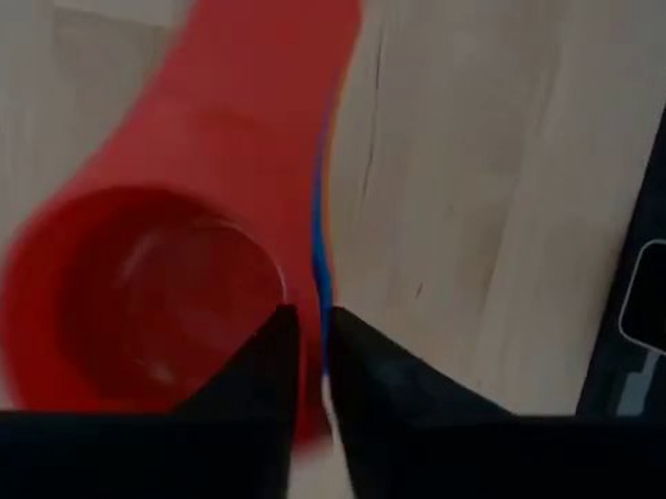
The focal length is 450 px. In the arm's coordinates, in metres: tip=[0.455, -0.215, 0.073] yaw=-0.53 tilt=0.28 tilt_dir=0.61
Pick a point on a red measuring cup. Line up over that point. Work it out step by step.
Red measuring cup: at (157, 258)
Where the gripper would land: (284, 285)
Offset right in the image ≈ -0.044 m
Offset up in the image ≈ 0.015 m
Image right, in the arm's axes = (cos(yaw), sin(yaw)) = (cos(-0.53), sin(-0.53)) = (0.863, -0.506)
Image up, in the arm's axes = (-sin(yaw), cos(yaw)) = (0.506, 0.863)
Move = offset right × image right + offset up × image up = -0.044 × (0.863, -0.506) + 0.015 × (0.506, 0.863) = (-0.030, 0.035) m
Target = tip + move = (0.455, -0.215) + (-0.030, 0.035) = (0.425, -0.180) m
Length of the move = √((-0.030)² + 0.035²) = 0.046 m
Lined up before moving (within 0.02 m)? 0.046 ≥ 0.02, so no
